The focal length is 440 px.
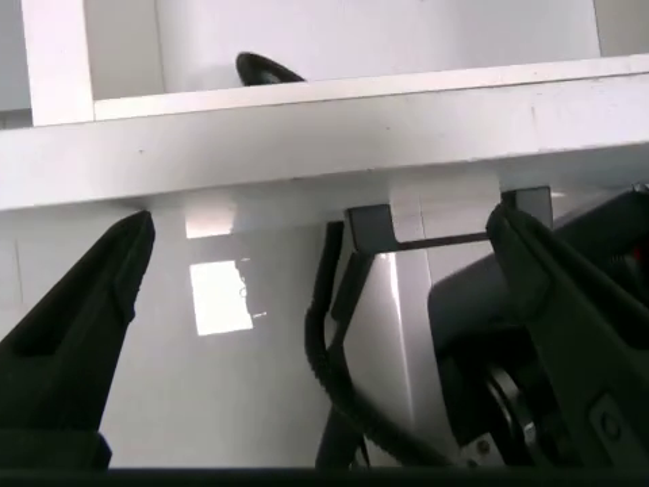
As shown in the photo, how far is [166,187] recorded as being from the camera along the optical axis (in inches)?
4.58

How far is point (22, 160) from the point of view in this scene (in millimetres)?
112

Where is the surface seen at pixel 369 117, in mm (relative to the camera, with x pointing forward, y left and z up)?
(124, -12, 35)

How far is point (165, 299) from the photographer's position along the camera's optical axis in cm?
67.4

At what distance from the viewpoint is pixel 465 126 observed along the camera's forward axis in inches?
5.04

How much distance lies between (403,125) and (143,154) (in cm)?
7.2

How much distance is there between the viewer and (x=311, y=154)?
0.398ft

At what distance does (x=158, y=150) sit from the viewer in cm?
11.6

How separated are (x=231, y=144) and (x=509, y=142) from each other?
7.9 centimetres

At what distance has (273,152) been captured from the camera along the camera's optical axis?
0.12 meters

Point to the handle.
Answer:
(442, 233)

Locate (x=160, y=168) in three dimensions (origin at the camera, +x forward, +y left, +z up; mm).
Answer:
(116, 45, 20)

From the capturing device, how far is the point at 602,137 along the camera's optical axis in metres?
0.13
